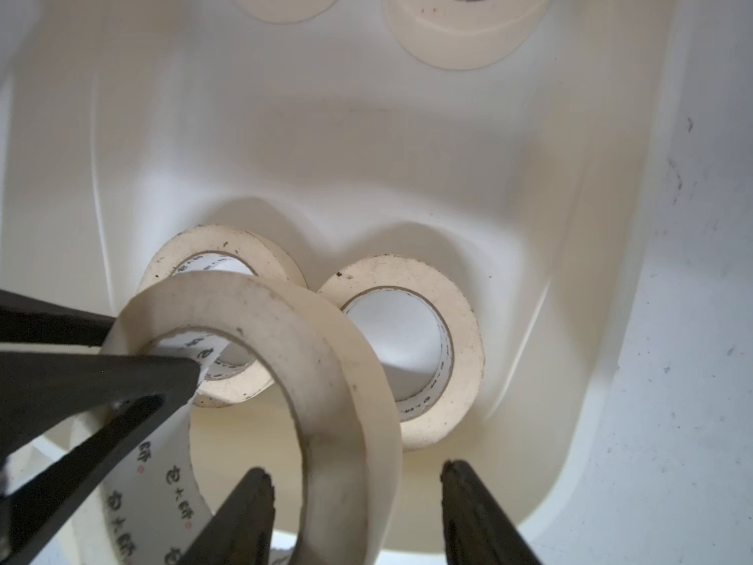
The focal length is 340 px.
the roll at (432, 411) along-axis offset from the fingertips - 10 cm
the roll at (432, 411) left-right relation to gripper - Right
